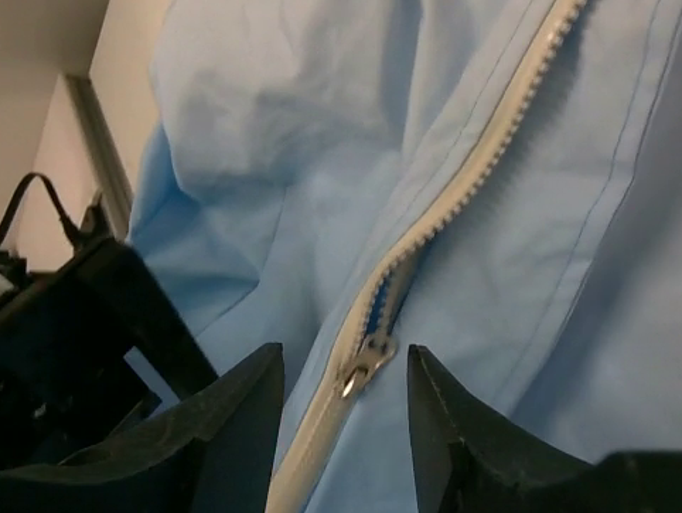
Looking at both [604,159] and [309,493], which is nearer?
[604,159]

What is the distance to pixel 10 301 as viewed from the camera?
0.669 feet

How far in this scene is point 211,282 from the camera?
0.309 meters

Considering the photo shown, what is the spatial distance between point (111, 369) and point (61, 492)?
0.601ft

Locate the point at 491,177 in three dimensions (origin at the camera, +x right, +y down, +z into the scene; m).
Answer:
(0.047, -0.024, 0.172)

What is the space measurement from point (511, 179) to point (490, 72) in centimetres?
3.2

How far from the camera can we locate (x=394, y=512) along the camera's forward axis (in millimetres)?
194

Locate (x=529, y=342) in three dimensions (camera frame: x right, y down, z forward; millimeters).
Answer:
(58, 26, 166)

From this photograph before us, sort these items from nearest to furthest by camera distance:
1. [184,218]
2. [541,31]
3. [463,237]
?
[541,31] < [463,237] < [184,218]

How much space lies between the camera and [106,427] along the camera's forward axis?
213mm

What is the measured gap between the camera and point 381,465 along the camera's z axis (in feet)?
0.626

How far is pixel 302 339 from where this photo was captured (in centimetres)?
27.5

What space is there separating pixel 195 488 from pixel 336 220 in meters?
0.191

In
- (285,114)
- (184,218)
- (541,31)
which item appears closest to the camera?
(541,31)

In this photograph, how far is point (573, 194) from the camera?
0.525 feet

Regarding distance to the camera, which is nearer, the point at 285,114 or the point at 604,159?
the point at 604,159

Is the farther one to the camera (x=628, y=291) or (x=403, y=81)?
(x=403, y=81)

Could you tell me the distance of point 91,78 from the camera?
0.578m

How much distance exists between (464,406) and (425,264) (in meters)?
0.092

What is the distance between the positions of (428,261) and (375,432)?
0.202 ft

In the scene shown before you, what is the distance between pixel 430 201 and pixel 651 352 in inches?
3.09

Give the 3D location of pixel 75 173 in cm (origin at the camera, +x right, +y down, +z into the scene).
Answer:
(-26.8, -8.3, 57.5)

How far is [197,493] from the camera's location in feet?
0.253
